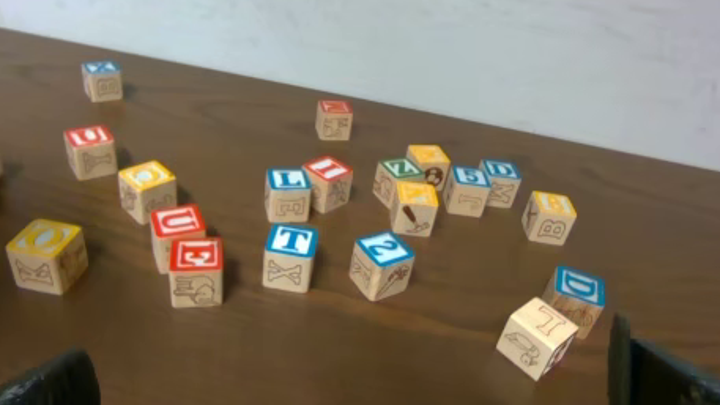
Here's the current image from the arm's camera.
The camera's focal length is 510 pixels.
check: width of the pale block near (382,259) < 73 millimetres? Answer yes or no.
Yes.
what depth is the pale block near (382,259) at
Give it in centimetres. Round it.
32 centimetres.
